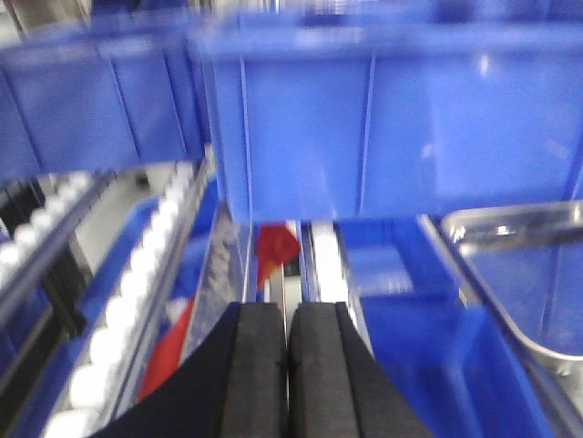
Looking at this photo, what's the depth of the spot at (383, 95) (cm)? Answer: 36.3 cm
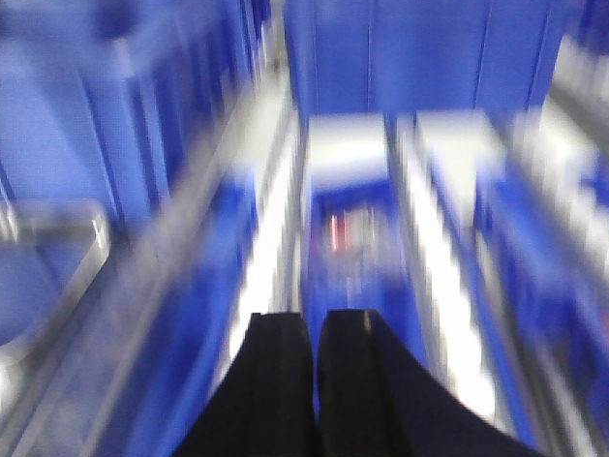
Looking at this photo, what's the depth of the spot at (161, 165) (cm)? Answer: 46.5 cm
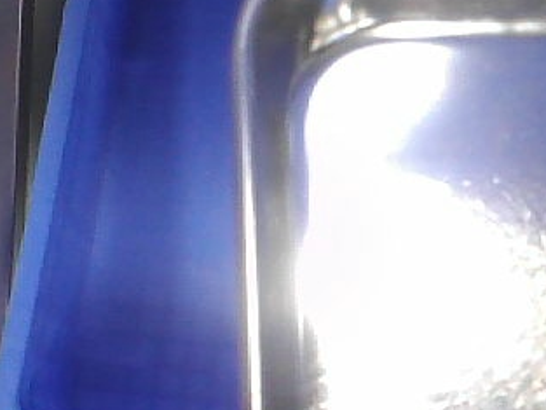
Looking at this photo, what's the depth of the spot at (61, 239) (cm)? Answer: 56.1 cm
